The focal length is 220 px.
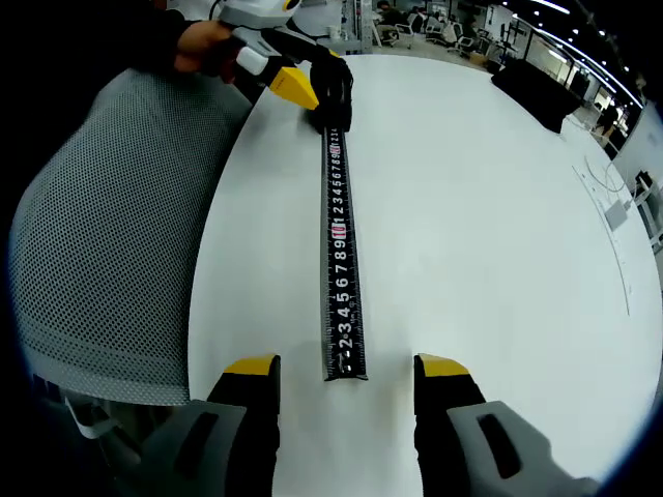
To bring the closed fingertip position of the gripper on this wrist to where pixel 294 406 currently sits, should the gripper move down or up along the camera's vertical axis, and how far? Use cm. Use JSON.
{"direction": "down", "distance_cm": 4.1}

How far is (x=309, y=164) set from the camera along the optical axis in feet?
0.686

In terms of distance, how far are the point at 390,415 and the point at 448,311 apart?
0.083 metres

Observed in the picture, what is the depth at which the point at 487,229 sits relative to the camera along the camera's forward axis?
0.538ft

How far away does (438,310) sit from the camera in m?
0.141

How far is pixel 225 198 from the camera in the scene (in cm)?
20.1

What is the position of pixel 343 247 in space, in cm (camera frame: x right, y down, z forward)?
(0.2, -0.5, 15.3)

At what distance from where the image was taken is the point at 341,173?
0.610 feet

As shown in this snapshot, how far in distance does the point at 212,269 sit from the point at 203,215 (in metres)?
0.094

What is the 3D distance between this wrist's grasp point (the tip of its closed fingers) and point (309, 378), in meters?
0.032

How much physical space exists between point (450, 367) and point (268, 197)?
0.194 m

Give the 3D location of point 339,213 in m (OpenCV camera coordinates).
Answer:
(-0.001, -0.031, 0.166)

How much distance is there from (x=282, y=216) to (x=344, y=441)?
182 mm

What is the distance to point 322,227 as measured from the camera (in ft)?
0.556

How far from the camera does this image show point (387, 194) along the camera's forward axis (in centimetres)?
18.5

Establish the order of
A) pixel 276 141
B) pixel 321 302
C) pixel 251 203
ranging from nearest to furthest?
pixel 321 302 < pixel 251 203 < pixel 276 141

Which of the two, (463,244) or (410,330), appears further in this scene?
(463,244)

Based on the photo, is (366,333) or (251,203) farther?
(251,203)

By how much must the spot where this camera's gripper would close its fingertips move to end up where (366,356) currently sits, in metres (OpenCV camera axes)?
(0.013, 0.005, 0.007)

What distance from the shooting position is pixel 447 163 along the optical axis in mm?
199

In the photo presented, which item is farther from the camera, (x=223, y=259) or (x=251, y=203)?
(x=251, y=203)

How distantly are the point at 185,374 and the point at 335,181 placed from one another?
219 mm

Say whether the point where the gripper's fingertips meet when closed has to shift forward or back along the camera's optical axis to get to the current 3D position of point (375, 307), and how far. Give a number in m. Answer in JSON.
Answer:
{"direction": "forward", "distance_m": 0.021}

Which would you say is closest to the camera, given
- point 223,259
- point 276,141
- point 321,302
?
point 321,302

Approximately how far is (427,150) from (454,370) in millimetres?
215

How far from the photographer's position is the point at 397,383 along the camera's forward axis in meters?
0.123

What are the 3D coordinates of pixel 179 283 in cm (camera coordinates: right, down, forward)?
(-16.1, 2.9, 17.7)
